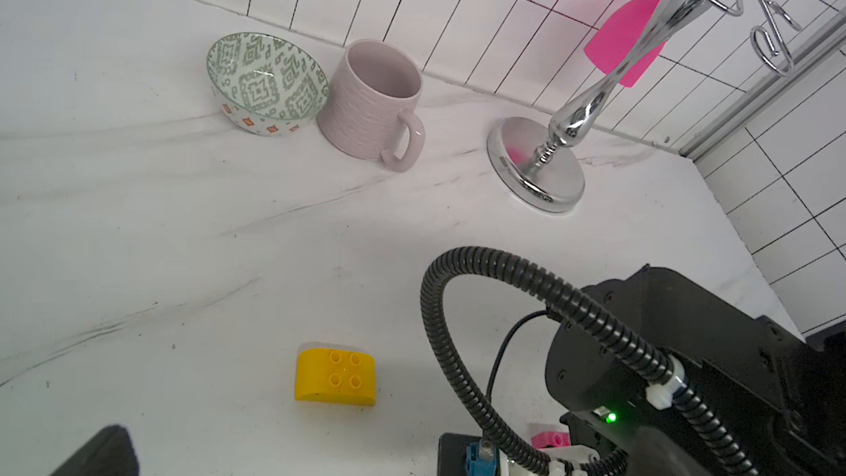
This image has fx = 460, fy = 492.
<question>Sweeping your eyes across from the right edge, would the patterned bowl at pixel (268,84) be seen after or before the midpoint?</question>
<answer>after</answer>
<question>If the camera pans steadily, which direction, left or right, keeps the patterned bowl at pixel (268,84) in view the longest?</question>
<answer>left</answer>
